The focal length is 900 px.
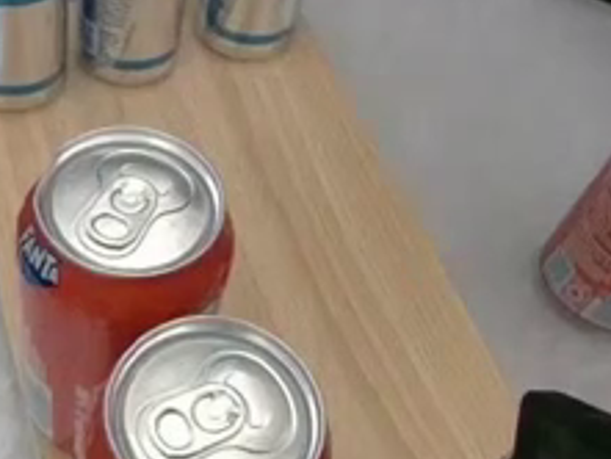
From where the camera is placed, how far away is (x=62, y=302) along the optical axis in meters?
0.24

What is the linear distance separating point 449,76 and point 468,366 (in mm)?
236

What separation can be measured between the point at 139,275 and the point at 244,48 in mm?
260

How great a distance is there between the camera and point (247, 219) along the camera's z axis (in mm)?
415

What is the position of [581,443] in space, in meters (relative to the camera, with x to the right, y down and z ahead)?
(0.028, 0.022, 0.097)

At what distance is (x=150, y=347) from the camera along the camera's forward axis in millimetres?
221

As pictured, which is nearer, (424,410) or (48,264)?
(48,264)

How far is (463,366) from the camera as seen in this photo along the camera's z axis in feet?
1.29

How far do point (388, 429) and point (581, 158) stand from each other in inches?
10.04

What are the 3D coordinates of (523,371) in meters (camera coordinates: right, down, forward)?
(0.101, 0.069, 0.450)

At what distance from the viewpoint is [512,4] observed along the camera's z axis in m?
0.63

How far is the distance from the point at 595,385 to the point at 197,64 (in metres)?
0.25

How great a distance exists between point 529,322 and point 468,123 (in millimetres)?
136

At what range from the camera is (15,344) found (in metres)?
0.35

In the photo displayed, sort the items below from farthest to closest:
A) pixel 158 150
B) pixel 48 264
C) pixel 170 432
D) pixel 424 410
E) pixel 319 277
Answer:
1. pixel 319 277
2. pixel 424 410
3. pixel 158 150
4. pixel 48 264
5. pixel 170 432

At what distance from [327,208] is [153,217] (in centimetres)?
19.2

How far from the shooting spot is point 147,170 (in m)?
0.26

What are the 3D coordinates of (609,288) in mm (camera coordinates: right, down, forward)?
(139, 29, 449)

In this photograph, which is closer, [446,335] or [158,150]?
[158,150]

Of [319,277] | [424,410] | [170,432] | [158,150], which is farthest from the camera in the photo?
[319,277]

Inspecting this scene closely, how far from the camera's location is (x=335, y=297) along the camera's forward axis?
40.0cm

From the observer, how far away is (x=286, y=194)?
1.409 feet

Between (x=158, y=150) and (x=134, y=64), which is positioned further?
(x=134, y=64)
